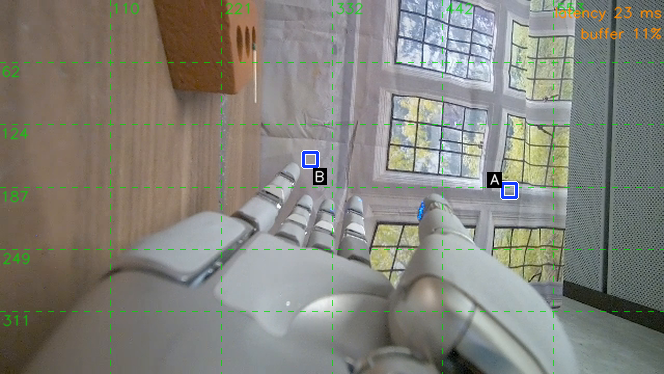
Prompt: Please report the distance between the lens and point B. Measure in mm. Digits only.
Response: 518

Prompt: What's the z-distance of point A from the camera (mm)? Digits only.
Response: 636

